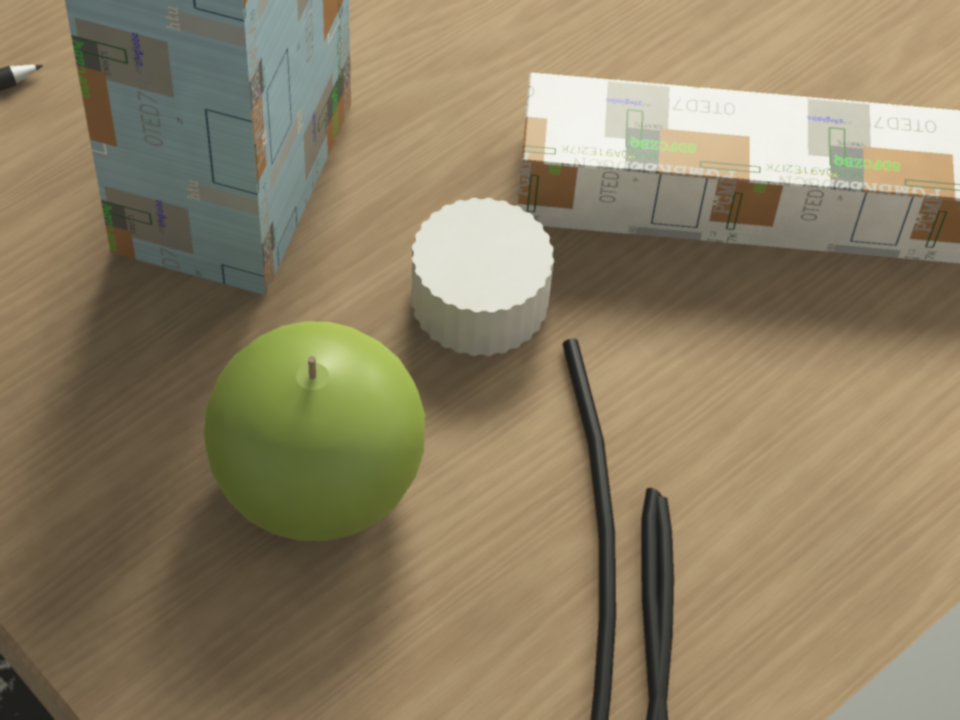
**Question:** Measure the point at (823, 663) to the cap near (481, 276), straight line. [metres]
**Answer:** Close to 0.182 m.

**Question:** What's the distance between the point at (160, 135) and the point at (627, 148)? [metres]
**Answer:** Best guess: 0.174 m.

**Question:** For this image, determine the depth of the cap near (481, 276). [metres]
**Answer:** 0.750 m, roughly.

